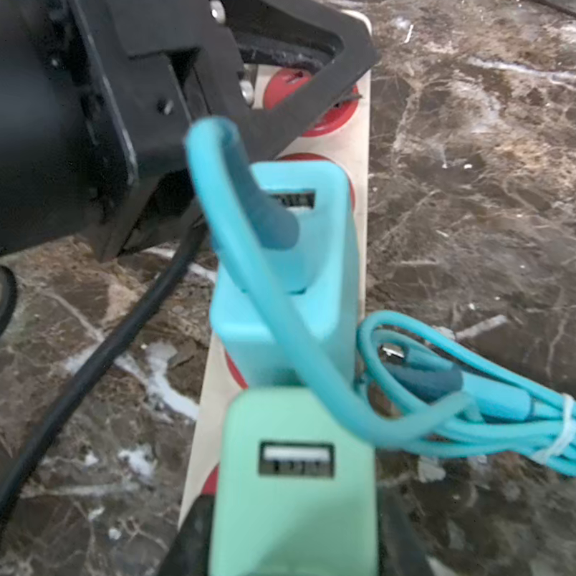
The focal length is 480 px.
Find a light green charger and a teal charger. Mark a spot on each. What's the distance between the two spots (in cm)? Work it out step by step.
Light green charger: at (292, 544), depth: about 7.2 cm
Teal charger: at (321, 290), depth: about 9.1 cm
Offset in the image plane: about 3.4 cm
Depth offset = 9.1 - 7.2 = 1.9 cm
Distance = sqrt(offset in the image plane^2 + depth offset^2) = sqrt(3.4^2 + 1.9^2) = 3.9 cm
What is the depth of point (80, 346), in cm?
17.9
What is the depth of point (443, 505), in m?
0.142
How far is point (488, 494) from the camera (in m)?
0.142
